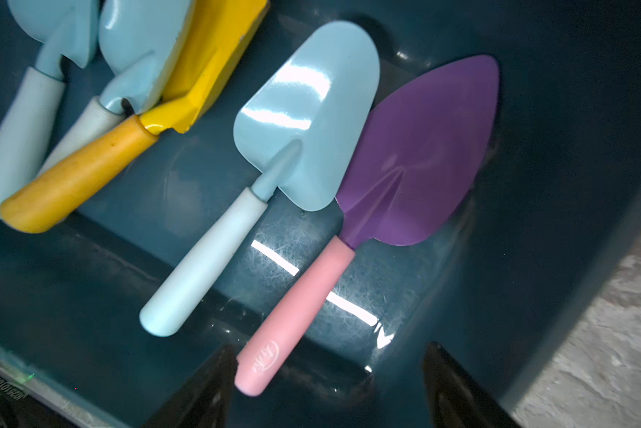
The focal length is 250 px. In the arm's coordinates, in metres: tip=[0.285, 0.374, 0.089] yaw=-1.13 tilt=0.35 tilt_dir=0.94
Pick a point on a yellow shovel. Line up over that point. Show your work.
Yellow shovel: at (226, 20)
Going straight down, the gripper lands at: (353, 281)
Offset right in the picture ≈ -0.068 m
Offset up in the picture ≈ 0.142 m
Picture right, in the arm's axes = (cos(yaw), sin(yaw)) = (cos(-1.13), sin(-1.13)) = (0.427, -0.904)
Picture up, in the arm's axes = (-sin(yaw), cos(yaw)) = (0.904, 0.427)
Move = offset right · picture right + offset up · picture up = -0.068 · (0.427, -0.904) + 0.142 · (0.904, 0.427) = (0.099, 0.122) m
New position = tip + move = (0.285, 0.374) + (0.099, 0.122) = (0.384, 0.496) m
Distance to move = √(0.099² + 0.122²) = 0.157 m
Already lined up (within 0.02 m)? 0.157 ≥ 0.02, so no
